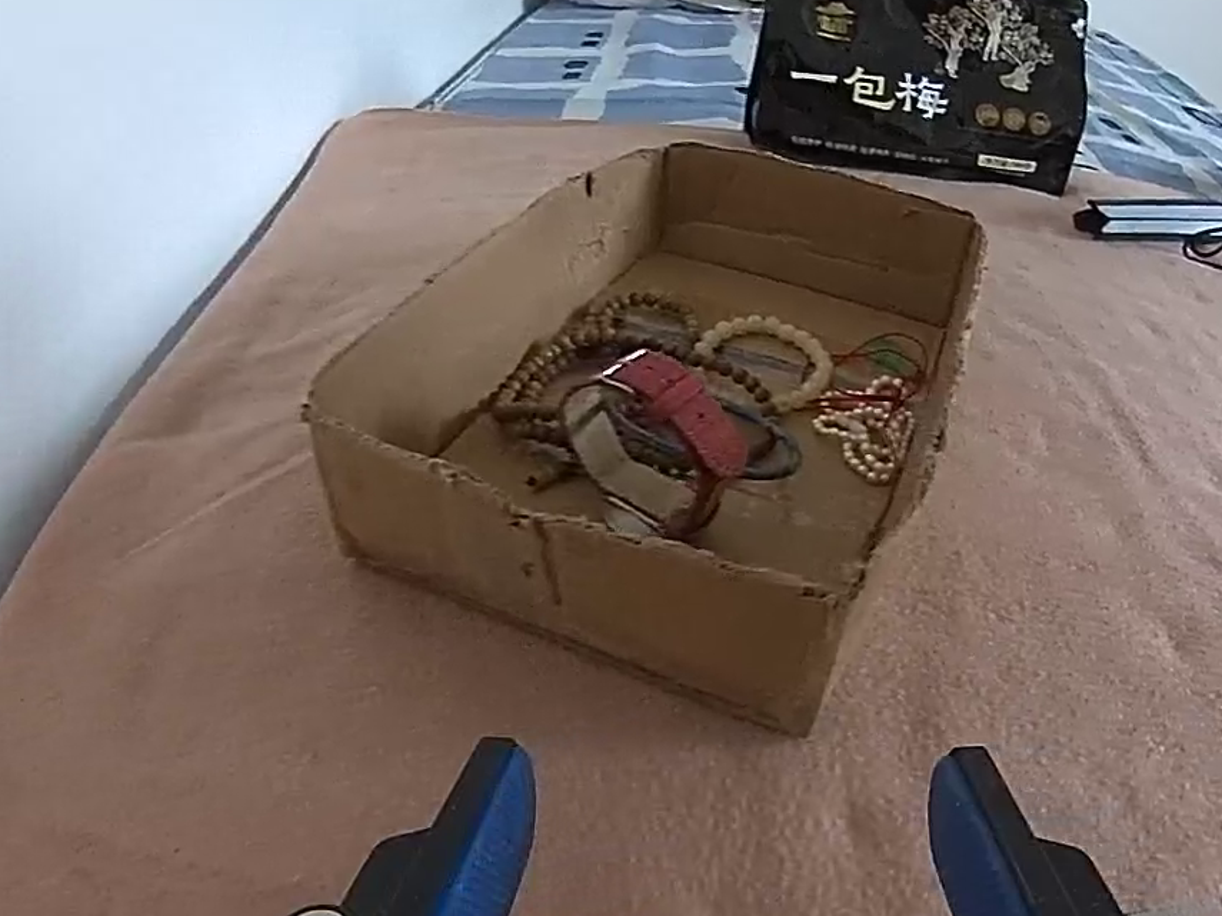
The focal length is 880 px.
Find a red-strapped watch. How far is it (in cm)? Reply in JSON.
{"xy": [669, 393], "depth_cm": 24.6}
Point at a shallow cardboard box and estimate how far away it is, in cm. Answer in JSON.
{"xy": [741, 619], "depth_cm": 21.1}
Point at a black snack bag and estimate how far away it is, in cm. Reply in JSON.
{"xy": [908, 65], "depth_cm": 52.8}
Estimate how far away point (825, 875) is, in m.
0.214
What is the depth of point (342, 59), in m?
0.531
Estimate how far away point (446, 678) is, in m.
0.247
